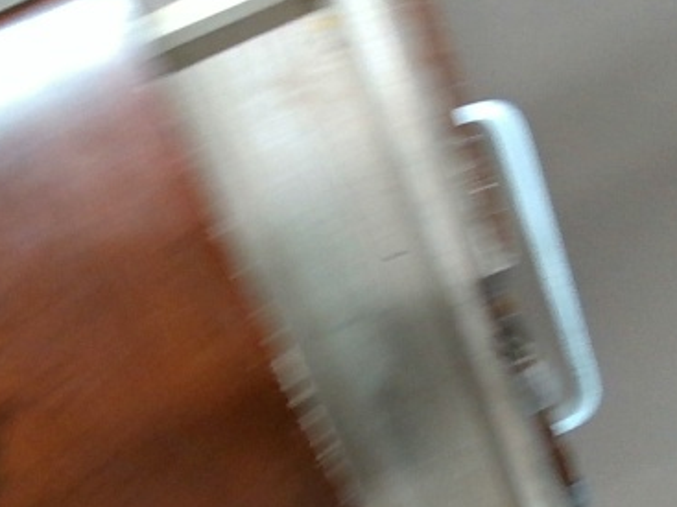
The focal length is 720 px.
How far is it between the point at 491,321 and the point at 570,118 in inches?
8.54

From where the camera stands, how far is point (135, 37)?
0.768 ft

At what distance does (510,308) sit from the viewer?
12.67 inches

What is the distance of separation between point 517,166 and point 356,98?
18.4 cm

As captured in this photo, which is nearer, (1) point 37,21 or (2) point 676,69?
(1) point 37,21

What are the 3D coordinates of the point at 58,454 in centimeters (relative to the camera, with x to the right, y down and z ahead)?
(-10.4, 7.4, 25.2)

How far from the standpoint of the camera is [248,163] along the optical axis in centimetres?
33.4

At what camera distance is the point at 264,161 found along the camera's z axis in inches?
13.18

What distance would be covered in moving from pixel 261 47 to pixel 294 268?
0.337 feet

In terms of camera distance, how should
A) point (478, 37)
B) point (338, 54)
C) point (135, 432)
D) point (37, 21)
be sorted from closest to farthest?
1. point (37, 21)
2. point (135, 432)
3. point (338, 54)
4. point (478, 37)

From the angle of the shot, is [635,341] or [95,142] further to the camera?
[635,341]

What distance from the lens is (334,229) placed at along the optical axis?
347mm

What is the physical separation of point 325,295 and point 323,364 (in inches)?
1.43

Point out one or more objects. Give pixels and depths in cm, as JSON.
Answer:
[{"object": "pale light-wood drawer", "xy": [406, 273], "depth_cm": 35.7}]

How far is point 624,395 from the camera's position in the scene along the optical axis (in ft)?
1.744

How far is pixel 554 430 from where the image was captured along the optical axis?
31.5cm

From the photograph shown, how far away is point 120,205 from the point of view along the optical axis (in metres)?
0.241

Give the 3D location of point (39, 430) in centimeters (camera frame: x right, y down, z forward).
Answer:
(-10.9, 6.4, 24.9)
